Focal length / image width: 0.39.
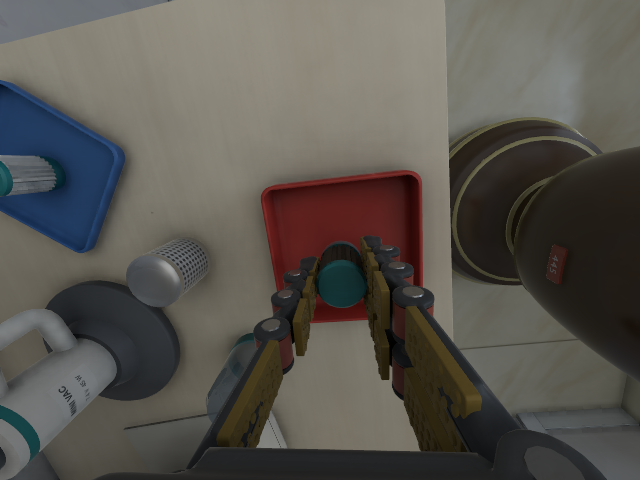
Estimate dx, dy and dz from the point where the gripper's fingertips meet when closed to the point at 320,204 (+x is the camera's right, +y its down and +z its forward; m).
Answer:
(-0.013, -0.055, 0.059)

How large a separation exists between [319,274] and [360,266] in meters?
0.03

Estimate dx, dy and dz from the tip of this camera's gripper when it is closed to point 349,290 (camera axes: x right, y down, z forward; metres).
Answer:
(0.004, 0.005, -0.010)

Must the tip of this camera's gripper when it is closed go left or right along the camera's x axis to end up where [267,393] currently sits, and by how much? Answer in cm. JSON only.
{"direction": "left", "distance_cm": 3.1}

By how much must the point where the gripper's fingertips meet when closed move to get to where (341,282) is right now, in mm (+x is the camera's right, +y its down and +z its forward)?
(-1, 0, -11)

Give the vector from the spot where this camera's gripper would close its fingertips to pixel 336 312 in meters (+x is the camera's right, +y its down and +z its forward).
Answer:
(0.002, 0.040, 0.071)

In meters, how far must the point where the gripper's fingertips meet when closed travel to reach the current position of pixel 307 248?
0.08

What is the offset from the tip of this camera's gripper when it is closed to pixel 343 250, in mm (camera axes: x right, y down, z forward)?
(2, -18, 8)

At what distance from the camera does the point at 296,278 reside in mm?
151

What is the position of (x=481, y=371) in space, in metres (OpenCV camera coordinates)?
(0.720, 0.586, 1.181)

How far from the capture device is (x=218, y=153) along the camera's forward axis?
22.3 centimetres

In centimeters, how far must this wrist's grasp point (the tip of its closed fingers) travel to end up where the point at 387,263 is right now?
4.6

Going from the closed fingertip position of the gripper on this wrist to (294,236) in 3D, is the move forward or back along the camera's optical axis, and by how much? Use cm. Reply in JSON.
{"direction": "forward", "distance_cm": 6.9}

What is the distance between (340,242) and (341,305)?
48mm

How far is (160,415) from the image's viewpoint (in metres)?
0.32

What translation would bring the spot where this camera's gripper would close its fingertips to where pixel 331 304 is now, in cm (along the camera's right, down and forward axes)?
(-0.6, 1.4, -0.7)

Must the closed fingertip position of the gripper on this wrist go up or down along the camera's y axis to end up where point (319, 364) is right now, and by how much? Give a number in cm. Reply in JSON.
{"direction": "down", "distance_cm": 10.6}

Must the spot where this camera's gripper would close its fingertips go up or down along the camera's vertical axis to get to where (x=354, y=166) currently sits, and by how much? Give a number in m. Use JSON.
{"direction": "up", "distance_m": 0.086}

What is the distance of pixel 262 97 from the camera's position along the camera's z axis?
20.8cm

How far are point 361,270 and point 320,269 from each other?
27mm
